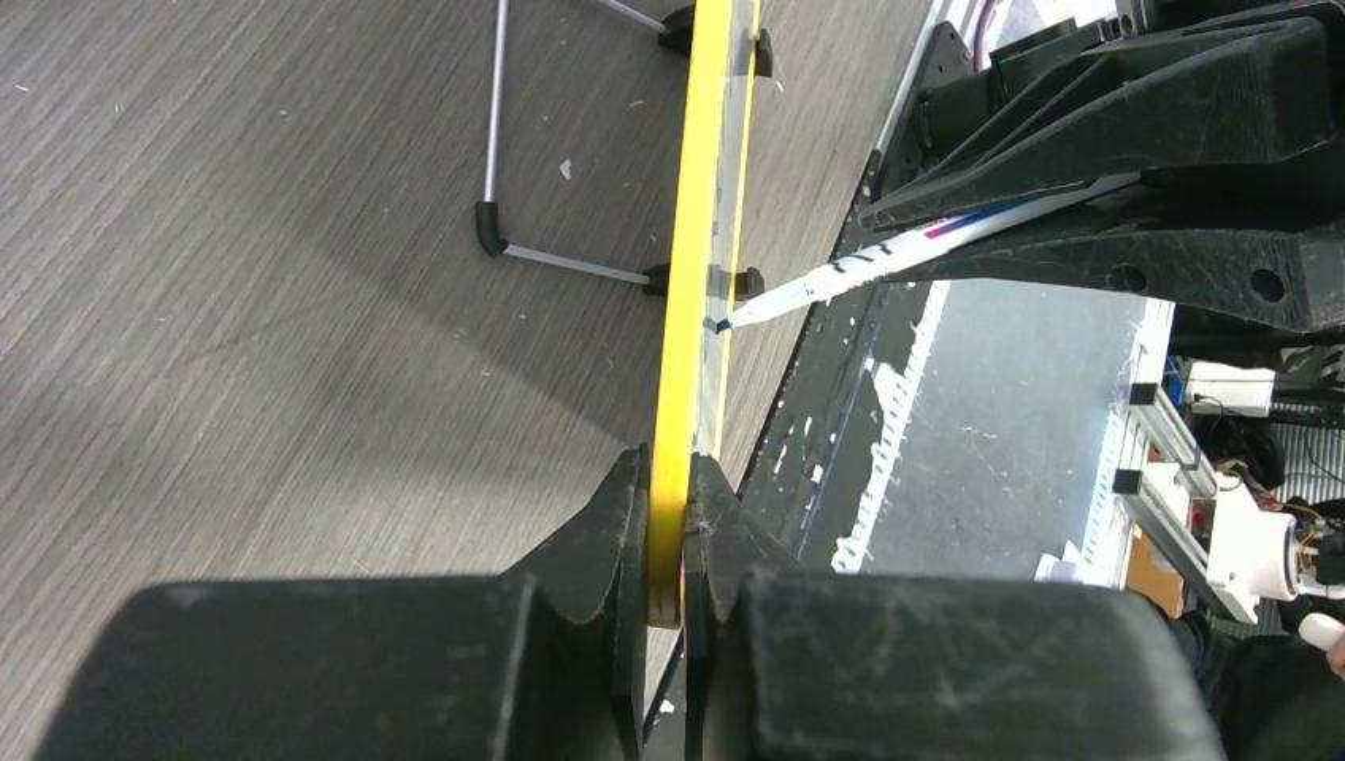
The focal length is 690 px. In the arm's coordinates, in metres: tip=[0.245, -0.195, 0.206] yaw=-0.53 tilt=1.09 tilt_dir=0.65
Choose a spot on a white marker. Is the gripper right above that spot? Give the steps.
White marker: at (927, 241)
Where the gripper would land: (411, 453)
Error right in the picture ≈ 0.088 m
Error up in the picture ≈ 0.063 m
Picture right, in the arm's axes = (cos(yaw), sin(yaw)) = (cos(-0.53), sin(-0.53)) = (0.863, -0.506)
Picture up, in the arm's axes = (-sin(yaw), cos(yaw)) = (0.506, 0.863)
Move = error right · picture right + error up · picture up = 0.088 · (0.863, -0.506) + 0.063 · (0.506, 0.863) = (0.108, 0.010) m
Target = tip + move = (0.245, -0.195) + (0.108, 0.010) = (0.353, -0.185) m
Distance to move = √(0.108² + 0.010²) = 0.108 m
Lined up (within 0.02 m)? 0.108 ≥ 0.02, so no
